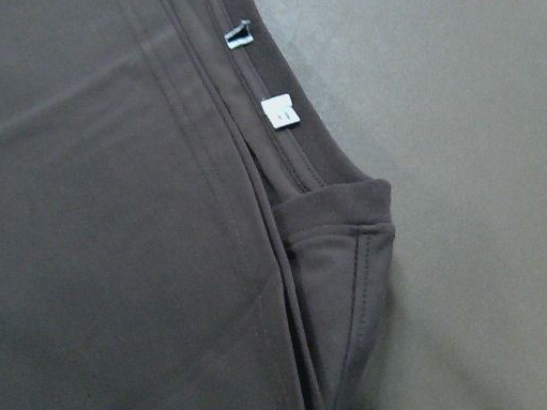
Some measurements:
camera to the spot at pixel (416, 47) distance pls
[cm] Just the number. Answer: 24.9
What's the as-the-crow-flies distance from the spot at pixel (331, 173) to the spot at pixel (135, 299) in cm? Just the number. Answer: 10.6
Give me the direct distance from the spot at pixel (230, 285) to the spot at pixel (176, 258). [cm] Just the number. Answer: 2.9
i need the depth for the spot at pixel (258, 288)
[cm] Just the number. Answer: 21.5
